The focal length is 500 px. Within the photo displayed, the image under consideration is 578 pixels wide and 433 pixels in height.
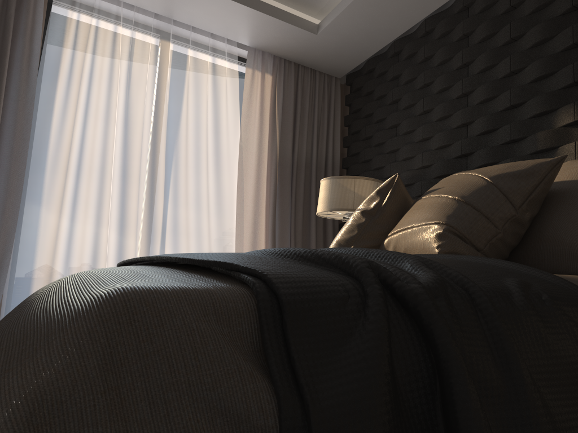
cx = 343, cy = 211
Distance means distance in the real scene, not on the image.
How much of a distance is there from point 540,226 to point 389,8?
241 centimetres

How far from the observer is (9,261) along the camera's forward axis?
2972 millimetres

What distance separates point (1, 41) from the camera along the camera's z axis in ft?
10.1

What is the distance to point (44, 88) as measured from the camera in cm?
324

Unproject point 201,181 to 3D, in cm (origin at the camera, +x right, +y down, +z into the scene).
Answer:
(-109, -23, 383)

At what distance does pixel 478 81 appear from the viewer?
3058 millimetres

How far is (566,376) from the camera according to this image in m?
0.67

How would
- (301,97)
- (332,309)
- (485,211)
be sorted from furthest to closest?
(301,97) > (485,211) > (332,309)

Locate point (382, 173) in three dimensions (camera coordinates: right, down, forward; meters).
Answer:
(0.31, -0.30, 3.96)

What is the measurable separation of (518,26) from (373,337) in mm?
2716

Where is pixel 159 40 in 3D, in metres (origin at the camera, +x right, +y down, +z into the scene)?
(-1.38, -1.29, 3.74)

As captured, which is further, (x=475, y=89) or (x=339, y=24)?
(x=339, y=24)

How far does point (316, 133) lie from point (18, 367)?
4.12 meters

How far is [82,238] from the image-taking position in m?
3.30

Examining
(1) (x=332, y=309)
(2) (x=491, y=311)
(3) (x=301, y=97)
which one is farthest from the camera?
(3) (x=301, y=97)

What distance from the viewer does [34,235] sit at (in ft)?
10.3

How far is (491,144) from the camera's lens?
292 centimetres

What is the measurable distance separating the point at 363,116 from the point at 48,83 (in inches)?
92.1

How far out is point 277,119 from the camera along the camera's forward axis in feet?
13.9

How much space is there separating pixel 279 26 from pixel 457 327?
142 inches

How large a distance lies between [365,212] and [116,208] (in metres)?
2.30

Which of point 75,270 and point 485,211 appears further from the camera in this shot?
point 75,270

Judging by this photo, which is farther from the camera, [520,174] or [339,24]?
[339,24]
